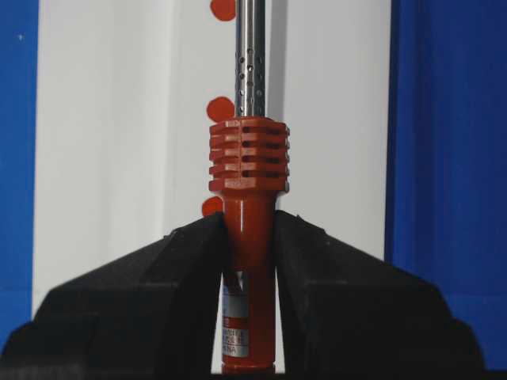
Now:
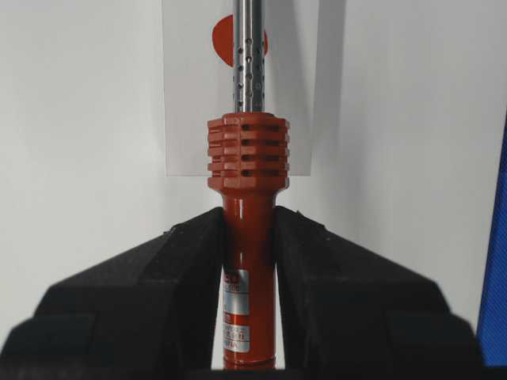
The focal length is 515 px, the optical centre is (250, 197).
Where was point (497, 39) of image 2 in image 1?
[372, 200]
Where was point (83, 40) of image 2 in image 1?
[116, 197]
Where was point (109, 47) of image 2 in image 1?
[132, 201]
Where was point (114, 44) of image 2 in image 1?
[135, 200]
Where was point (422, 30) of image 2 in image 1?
[326, 194]
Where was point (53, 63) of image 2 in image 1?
[96, 211]
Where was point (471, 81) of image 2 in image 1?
[359, 225]
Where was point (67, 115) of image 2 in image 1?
[102, 243]
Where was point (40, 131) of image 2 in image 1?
[83, 253]
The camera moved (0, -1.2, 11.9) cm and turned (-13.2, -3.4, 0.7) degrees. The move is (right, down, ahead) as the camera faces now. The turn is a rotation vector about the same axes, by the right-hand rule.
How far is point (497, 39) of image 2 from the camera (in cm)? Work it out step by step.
In image 1: (372, 200)
Lens distortion: small
Without the rotation = (372, 200) rotated by (13.2, 3.4, -0.7) degrees = (408, 77)
Shift in x = 408 − 497 = -89 px
Pixels from centre = 408 − 250 = 158 px
Depth = (focal length × move right − pixels from centre × move ahead) ÷ shift = (515 × 0 − 158 × 11.9) ÷ (-89) = (0 − 1880.2) ÷ (-89) = -1880.2 ÷ (-89) = 21.1 cm
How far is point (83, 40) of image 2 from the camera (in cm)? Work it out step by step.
In image 1: (116, 197)
Lens distortion: small
Without the rotation = (116, 197) rotated by (13.2, 3.4, -0.7) degrees = (144, 79)
Shift in x = 144 − 83 = 61 px
Pixels from centre = 144 − 250 = -106 px
Depth = (focal length × move right − pixels from centre × move ahead) ÷ shift = (515 × 0 − (-106) × 11.9) ÷ 61 = (0 − (-1261.4)) ÷ 61 = 1261.4 ÷ 61 = 20.7 cm
